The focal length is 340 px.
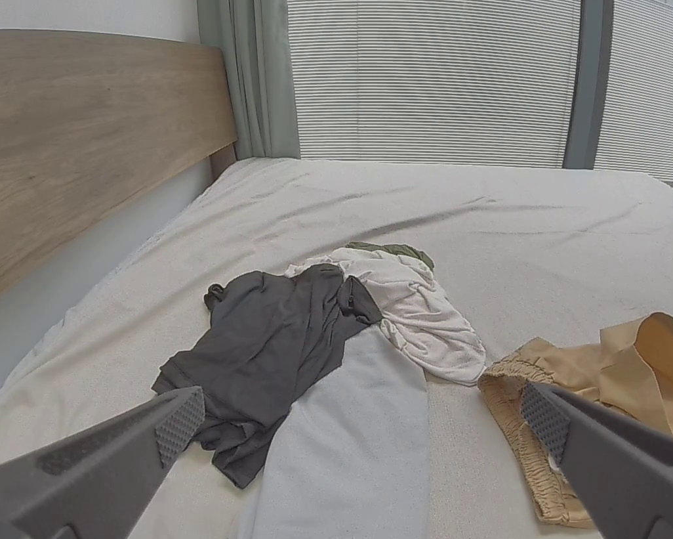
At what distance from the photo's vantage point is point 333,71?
1.323 m

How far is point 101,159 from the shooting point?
0.618 meters

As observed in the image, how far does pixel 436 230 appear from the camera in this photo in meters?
0.783

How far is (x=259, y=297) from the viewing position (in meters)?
0.533

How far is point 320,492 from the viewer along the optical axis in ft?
0.938

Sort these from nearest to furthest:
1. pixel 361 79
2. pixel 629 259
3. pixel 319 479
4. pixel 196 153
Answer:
pixel 319 479, pixel 629 259, pixel 196 153, pixel 361 79

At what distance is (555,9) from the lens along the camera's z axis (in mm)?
1075

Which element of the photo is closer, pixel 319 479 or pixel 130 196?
pixel 319 479

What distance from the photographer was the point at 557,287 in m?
0.568

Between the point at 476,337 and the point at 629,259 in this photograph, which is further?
the point at 629,259

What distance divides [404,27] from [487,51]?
39.4 cm

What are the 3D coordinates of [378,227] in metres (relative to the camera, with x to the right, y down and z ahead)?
(0.099, -0.098, 0.789)

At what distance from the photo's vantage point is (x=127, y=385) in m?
0.407

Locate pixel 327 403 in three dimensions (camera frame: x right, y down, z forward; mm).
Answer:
(-11, 151, 375)

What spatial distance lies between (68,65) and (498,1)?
1.587m

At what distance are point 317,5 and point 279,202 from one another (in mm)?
963

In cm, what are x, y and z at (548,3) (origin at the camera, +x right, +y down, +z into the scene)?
(95.7, -117.4, 106.7)

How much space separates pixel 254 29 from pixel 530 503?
4.904 ft

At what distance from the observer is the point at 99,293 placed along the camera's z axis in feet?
1.834

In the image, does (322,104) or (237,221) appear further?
(322,104)

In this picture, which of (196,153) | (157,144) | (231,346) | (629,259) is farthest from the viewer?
(196,153)

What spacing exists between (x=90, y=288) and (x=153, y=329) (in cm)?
28.6

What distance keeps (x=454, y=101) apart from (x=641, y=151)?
1.053 meters
